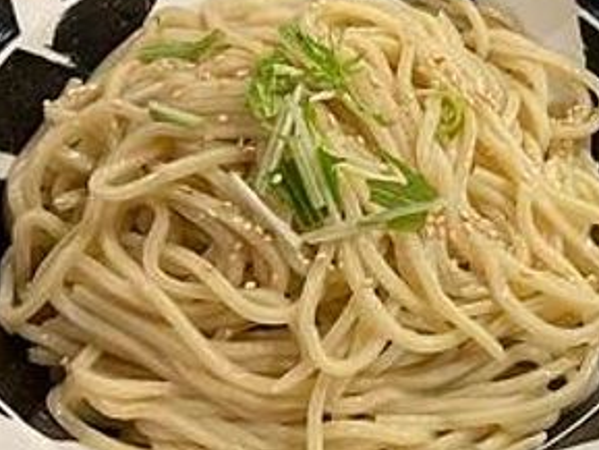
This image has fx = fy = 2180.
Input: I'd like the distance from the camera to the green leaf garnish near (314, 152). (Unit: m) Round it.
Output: 0.53
